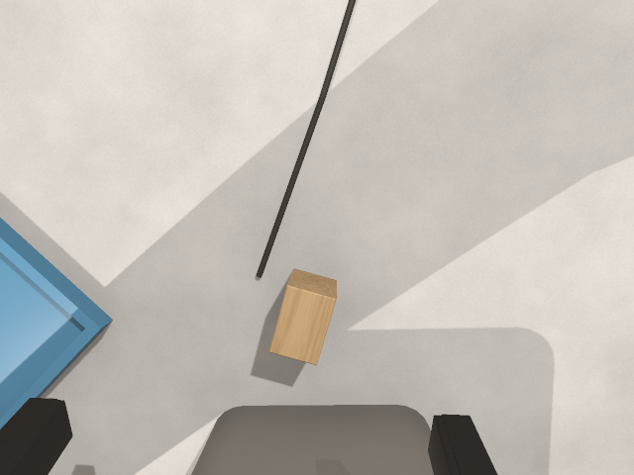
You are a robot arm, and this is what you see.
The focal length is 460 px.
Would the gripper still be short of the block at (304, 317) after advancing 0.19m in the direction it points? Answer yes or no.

no

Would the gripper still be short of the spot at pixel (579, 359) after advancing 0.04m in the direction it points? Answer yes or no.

yes

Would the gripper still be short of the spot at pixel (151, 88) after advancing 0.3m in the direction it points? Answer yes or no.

no

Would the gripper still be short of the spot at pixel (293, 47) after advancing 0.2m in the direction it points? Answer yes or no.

no

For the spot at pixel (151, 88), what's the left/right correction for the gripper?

left: 63mm

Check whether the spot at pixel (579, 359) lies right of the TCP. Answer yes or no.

yes

